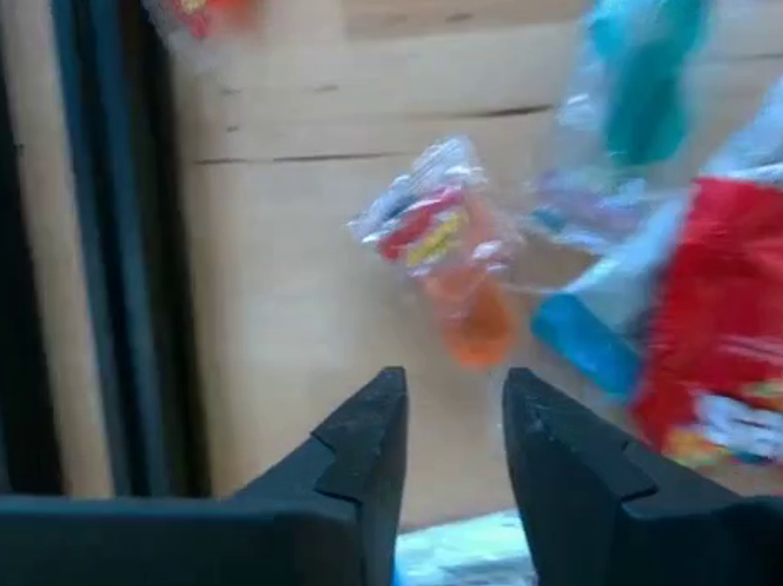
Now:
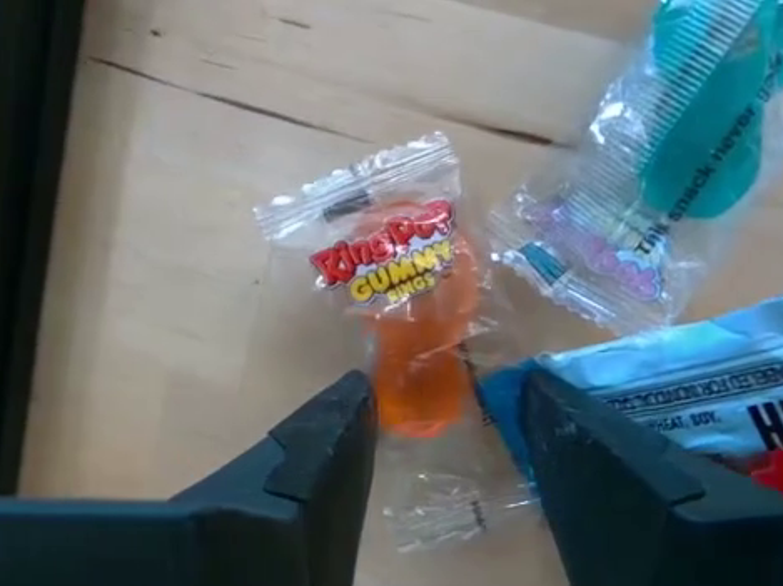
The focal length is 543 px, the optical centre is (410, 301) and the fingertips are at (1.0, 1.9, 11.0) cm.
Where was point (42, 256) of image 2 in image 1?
[192, 317]
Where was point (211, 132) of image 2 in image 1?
[289, 185]
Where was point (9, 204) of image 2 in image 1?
[165, 282]
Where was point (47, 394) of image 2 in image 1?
[220, 420]
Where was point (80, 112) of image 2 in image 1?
[193, 201]
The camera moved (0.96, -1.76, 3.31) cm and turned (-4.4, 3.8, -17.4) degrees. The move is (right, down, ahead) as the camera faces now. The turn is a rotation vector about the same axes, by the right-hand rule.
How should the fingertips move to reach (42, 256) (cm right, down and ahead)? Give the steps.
Same point in image 1: (192, 317)
Lens distortion: small
Corrected for the turn = (192, 317) rotated by (4.4, -3.8, 17.4) degrees = (160, 202)
Disparity in x = 160 − 42 = 118 px
Pixels from centre = 160 − 410 = -250 px
Depth = (focal length × move right − pixels from centre × move ahead) / disparity = (543 × 0.96 − (-250) × 3.31) / 118 = (521.28 − (-827.5)) / 118 = 1348.78 / 118 = 11.4 cm
Right of the camera = (x − centre x) × depth / focal length = (42 − 410) × 11.4 / 543 = -7.7 cm
Down from the camera = (y − centre y) × depth / focal length = (256 − 301) × 11.4 / 543 = -0.9 cm
From the fingertips = (right, down, depth) − fingertips = (-7.7, -0.9, 11.4) − (1.0, 1.9, 11.0) = (-8.7, -2.8, 0.4) cm
Between the fingers? no
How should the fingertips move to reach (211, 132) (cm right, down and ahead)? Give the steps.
Same point in image 1: (289, 185)
Lens distortion: small
Corrected for the turn = (289, 185) rotated by (4.4, -3.8, 17.4) degrees = (296, 101)
Disparity in x = 296 − 211 = 85 px
Pixels from centre = 296 − 410 = -114 px
Depth = (focal length × move right − pixels from centre × move ahead) / disparity = (543 × 0.96 − (-114) × 3.31) / 85 = (521.28 − (-377.34)) / 85 = 898.62 / 85 = 10.6 cm
Right of the camera = (x − centre x) × depth / focal length = (211 − 410) × 10.6 / 543 = -3.9 cm
Down from the camera = (y − centre y) × depth / focal length = (132 − 301) × 10.6 / 543 = -3.3 cm
From the fingertips = (right, down, depth) − fingertips = (-3.9, -3.3, 10.6) − (1.0, 1.9, 11.0) = (-4.9, -5.2, -0.4) cm
Between the fingers? no
